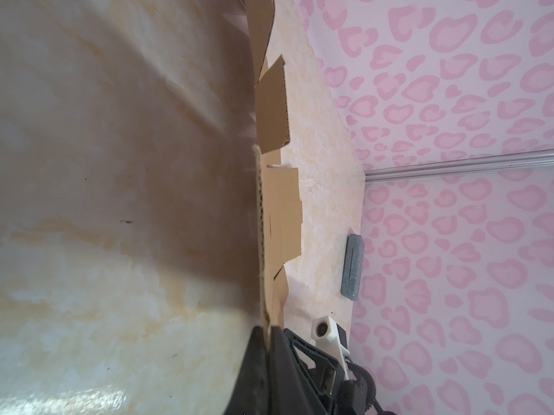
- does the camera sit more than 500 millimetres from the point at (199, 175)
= No
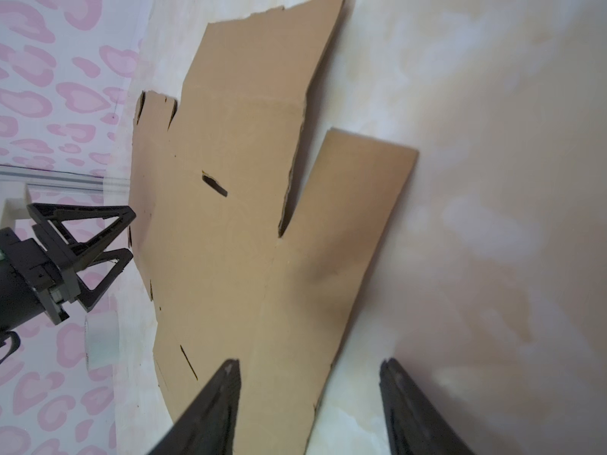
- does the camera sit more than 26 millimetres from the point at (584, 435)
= Yes
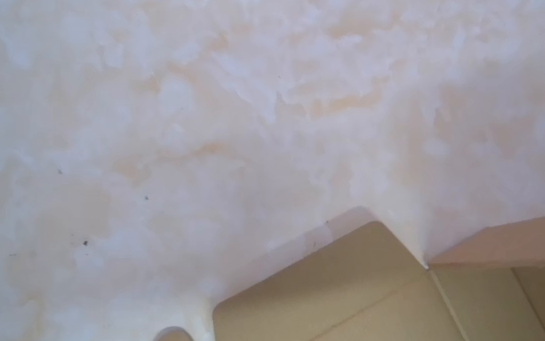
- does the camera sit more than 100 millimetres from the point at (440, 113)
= Yes
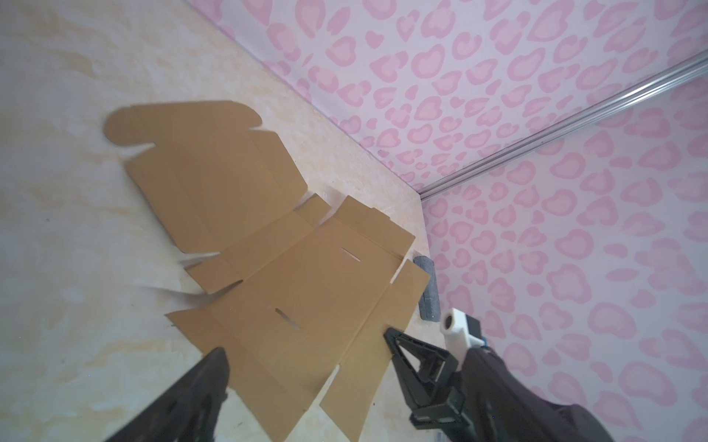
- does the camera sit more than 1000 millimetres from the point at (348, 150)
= No
